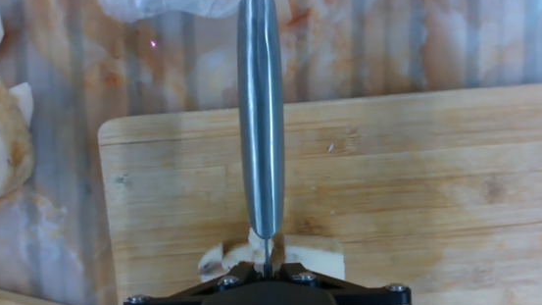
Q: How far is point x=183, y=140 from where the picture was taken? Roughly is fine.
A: Around 30 cm.
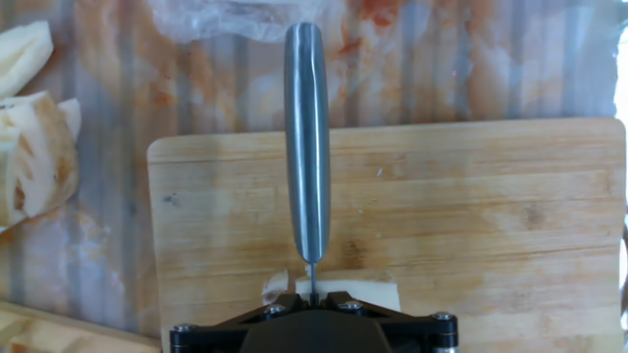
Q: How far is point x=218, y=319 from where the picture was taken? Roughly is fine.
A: Around 31 cm.
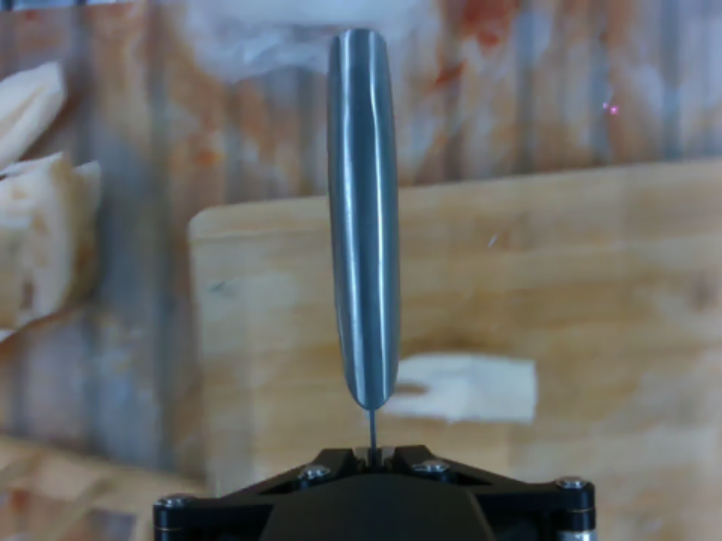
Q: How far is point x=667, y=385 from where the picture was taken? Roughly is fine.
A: Around 35 cm.
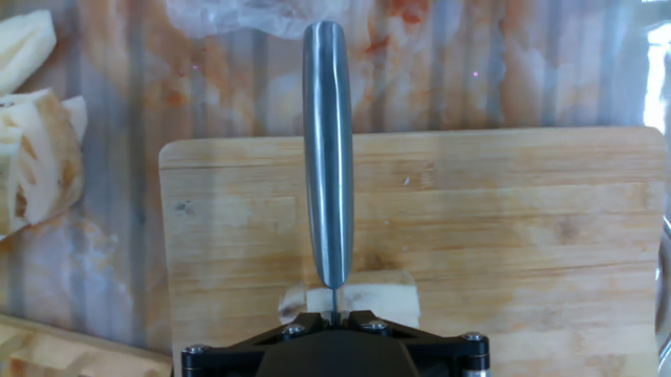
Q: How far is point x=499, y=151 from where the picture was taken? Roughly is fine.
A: Around 31 cm.
